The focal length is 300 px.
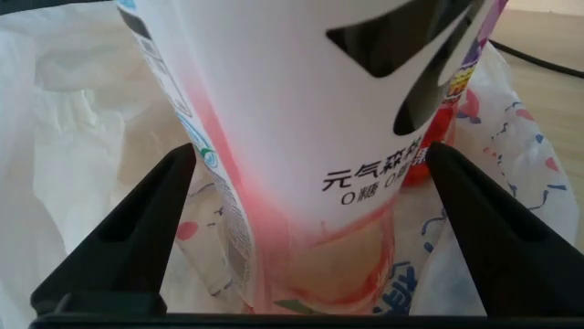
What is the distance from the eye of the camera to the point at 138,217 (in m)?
0.082

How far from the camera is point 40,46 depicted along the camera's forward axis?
138 mm

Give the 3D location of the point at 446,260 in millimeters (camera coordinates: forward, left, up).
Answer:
(129, -68, -42)

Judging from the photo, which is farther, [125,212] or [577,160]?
[577,160]

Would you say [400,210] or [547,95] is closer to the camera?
[400,210]

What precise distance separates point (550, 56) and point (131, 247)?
0.352 metres

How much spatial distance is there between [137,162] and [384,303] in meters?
0.162

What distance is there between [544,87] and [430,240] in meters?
0.185

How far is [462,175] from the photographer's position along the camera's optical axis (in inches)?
3.92

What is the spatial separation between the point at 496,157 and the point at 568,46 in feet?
0.719

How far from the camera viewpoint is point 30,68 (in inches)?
5.27

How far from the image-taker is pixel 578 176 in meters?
0.170

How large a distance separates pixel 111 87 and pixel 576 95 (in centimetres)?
32.4

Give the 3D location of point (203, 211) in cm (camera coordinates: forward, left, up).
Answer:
(17.1, 5.0, -2.7)

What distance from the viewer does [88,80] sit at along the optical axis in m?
0.165

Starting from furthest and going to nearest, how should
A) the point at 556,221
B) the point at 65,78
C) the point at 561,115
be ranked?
the point at 561,115, the point at 65,78, the point at 556,221

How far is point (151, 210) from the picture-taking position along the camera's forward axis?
0.083 metres

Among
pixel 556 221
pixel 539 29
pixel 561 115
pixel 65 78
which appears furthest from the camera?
pixel 539 29

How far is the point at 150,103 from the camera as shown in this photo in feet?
0.663

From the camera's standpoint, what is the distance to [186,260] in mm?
152

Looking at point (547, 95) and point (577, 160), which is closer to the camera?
point (577, 160)

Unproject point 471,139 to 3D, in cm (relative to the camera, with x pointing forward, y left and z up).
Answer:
(17.2, -10.6, 1.5)

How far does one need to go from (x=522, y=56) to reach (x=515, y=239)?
0.864ft
